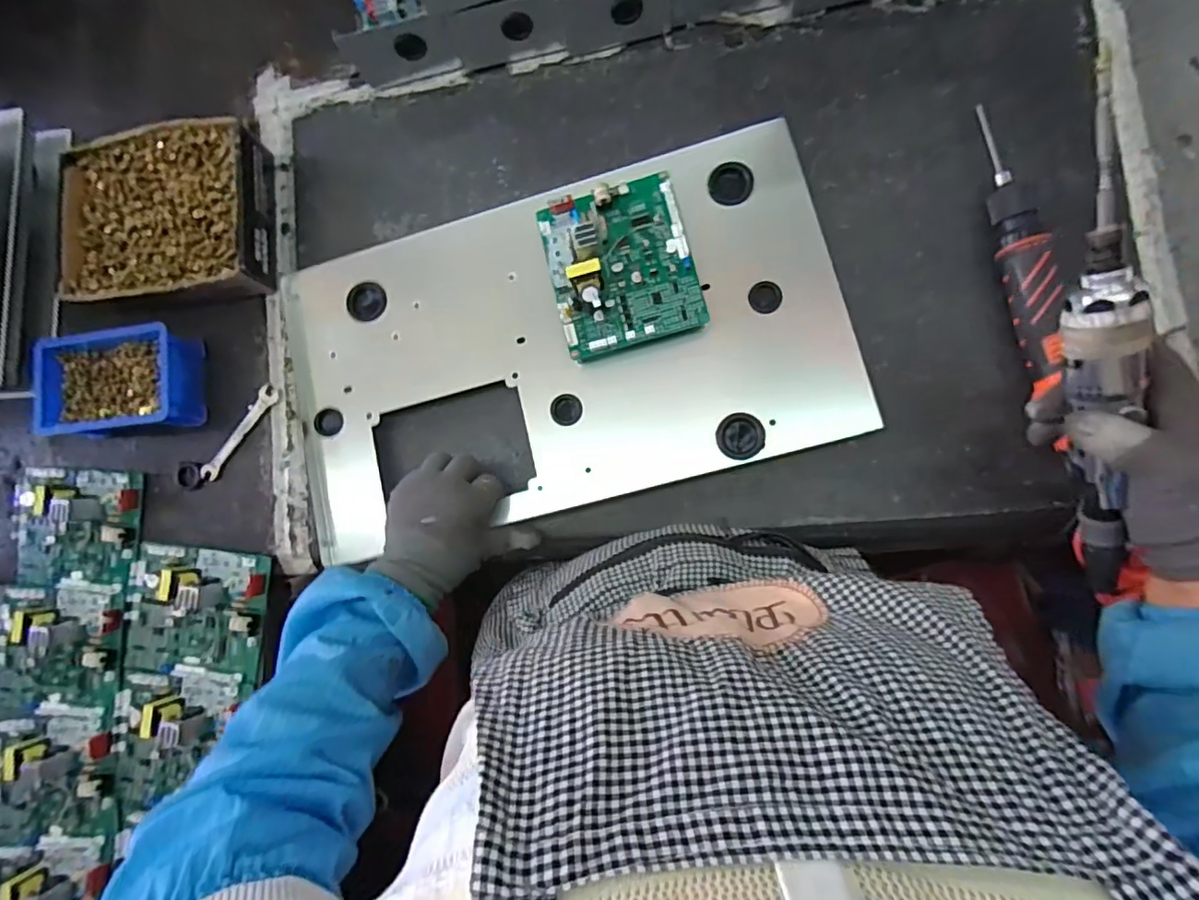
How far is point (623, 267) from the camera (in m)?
0.494
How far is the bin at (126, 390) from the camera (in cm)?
60.0
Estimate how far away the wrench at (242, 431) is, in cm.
60.4
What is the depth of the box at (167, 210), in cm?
61.5
